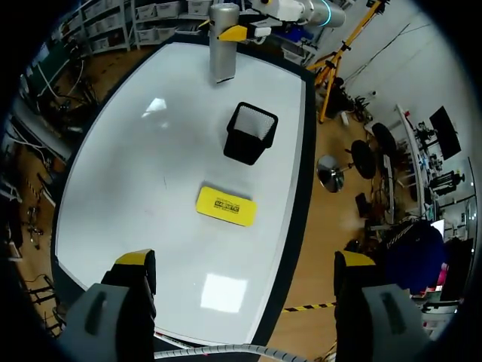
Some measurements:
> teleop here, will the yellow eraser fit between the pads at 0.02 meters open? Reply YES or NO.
NO.
